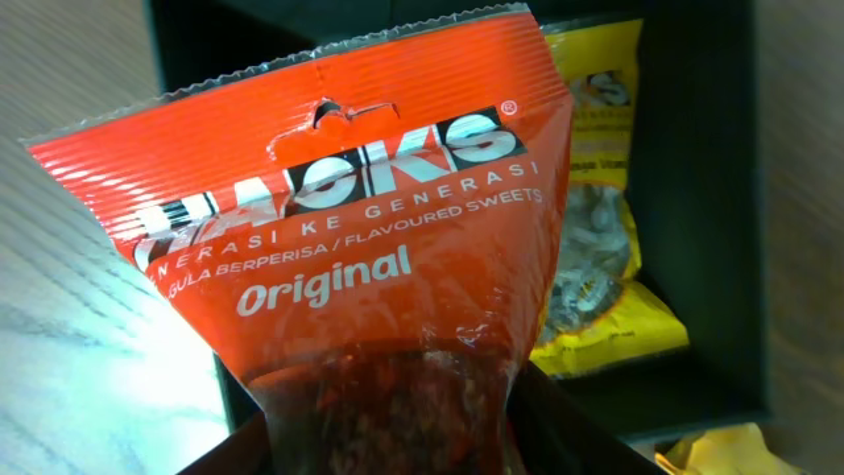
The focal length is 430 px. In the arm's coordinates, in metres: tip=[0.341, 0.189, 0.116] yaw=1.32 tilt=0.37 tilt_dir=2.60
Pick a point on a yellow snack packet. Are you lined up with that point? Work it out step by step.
Yellow snack packet: at (611, 325)
Spot straight below the gripper: (392, 285)
Error right in the picture ~ 0.097 m
Error up in the picture ~ -0.013 m
Picture right, in the arm's axes = (cos(yaw), sin(yaw)) = (cos(1.32), sin(1.32)) = (0.248, 0.969)
Picture up, in the arm's axes = (-sin(yaw), cos(yaw)) = (-0.969, 0.248)
Move = error right * picture right + error up * picture up = 0.097 * (0.248, 0.969) + (-0.013) * (-0.969, 0.248) = (0.037, 0.091) m
Target = tip + move = (0.341, 0.189) + (0.037, 0.091) = (0.378, 0.280) m
Distance to move = sqrt(0.037**2 + 0.091**2) = 0.098 m
Lined up (within 0.02 m)? 0.098 >= 0.02, so no
